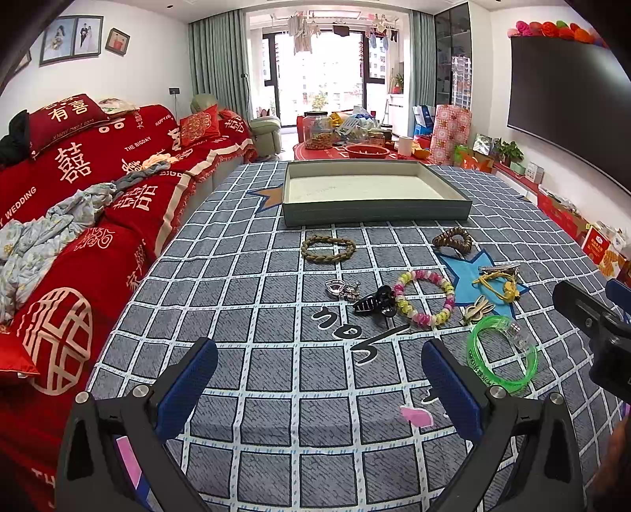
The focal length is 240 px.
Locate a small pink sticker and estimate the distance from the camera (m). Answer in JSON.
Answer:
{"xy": [417, 416], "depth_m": 0.134}

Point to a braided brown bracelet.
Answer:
(328, 249)

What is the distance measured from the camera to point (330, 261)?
0.874ft

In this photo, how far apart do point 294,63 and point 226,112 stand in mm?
2426

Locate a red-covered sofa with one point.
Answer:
[98, 269]

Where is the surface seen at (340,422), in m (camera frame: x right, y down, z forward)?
(0.015, 0.100, 0.137)

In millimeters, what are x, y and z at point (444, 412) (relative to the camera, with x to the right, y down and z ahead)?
(88, 100, 133)

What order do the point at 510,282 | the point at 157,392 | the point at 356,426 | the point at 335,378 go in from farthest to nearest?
1. the point at 510,282
2. the point at 335,378
3. the point at 356,426
4. the point at 157,392

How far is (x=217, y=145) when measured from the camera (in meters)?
1.531

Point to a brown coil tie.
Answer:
(452, 238)

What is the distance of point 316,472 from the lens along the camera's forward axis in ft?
0.362

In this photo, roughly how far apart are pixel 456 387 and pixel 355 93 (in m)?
5.131

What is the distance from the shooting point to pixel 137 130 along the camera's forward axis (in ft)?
4.005

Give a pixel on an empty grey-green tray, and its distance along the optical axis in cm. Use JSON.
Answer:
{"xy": [375, 215], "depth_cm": 32.3}

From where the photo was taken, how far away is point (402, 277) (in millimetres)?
230

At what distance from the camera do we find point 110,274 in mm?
557

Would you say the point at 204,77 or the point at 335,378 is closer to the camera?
the point at 335,378

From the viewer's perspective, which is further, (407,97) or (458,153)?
(407,97)

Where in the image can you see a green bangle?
(501, 357)

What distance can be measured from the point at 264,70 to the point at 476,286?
5.071 m

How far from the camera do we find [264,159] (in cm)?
259.6

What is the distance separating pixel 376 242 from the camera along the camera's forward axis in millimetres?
291

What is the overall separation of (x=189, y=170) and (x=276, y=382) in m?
1.310
